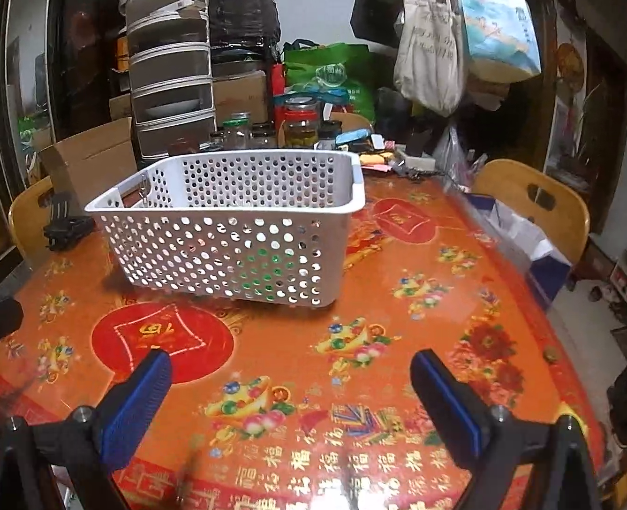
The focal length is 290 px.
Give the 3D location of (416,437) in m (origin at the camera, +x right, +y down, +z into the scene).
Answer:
(0.084, 0.141, 0.184)

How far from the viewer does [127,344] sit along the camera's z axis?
0.250 meters

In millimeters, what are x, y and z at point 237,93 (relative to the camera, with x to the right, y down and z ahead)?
(-285, -637, 971)

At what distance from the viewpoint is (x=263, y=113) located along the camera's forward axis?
3.467ft

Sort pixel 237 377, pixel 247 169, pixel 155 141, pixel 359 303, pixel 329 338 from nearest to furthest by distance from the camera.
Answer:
1. pixel 237 377
2. pixel 329 338
3. pixel 359 303
4. pixel 247 169
5. pixel 155 141

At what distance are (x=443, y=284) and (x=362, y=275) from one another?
0.108m

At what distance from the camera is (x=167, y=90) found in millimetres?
583

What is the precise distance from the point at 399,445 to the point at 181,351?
0.217m

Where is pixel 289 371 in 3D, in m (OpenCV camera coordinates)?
(-0.021, 0.103, 0.240)

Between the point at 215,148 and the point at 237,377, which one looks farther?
the point at 215,148

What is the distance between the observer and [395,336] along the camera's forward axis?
274 millimetres

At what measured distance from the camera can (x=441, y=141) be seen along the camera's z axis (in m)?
0.866

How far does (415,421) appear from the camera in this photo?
0.196 metres

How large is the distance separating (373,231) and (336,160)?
129 millimetres

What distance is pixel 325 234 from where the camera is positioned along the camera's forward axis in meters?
0.233

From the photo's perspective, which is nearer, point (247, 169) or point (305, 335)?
point (305, 335)

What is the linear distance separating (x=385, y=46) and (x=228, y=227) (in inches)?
55.11

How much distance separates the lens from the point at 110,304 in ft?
0.978

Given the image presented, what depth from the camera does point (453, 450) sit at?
0.222 ft

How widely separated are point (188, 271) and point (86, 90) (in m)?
1.320

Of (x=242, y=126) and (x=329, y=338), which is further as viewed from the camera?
(x=242, y=126)

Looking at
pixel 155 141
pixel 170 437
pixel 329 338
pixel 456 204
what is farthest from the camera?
pixel 155 141

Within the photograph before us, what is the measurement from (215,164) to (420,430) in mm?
429
